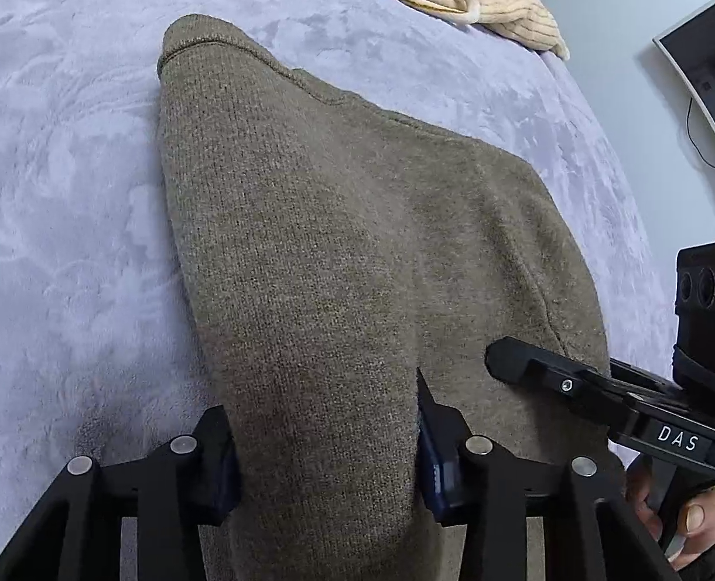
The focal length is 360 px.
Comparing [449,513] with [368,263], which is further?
[368,263]

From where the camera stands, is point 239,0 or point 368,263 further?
point 239,0

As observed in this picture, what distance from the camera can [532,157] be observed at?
30.9 centimetres

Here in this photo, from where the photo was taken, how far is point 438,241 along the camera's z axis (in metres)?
0.162

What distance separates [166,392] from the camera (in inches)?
4.41

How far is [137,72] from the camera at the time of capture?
134mm

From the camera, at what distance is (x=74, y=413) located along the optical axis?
0.092 m

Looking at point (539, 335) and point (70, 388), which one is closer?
point (70, 388)

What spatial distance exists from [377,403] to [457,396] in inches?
2.82

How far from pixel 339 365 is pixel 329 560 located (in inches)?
2.07

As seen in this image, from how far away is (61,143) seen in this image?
0.354 ft

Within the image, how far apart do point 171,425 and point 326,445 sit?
67 millimetres

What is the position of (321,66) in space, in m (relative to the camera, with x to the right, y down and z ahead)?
(-0.020, -0.138, 0.191)

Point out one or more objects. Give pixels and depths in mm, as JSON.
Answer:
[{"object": "brown knitted sweater", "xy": [329, 234], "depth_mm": 95}]

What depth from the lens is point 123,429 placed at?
10.1 centimetres

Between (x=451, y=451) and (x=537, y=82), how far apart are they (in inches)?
21.38

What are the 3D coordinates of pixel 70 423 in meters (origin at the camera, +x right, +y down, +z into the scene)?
(-0.099, 0.048, 0.090)

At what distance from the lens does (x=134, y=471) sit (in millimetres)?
65
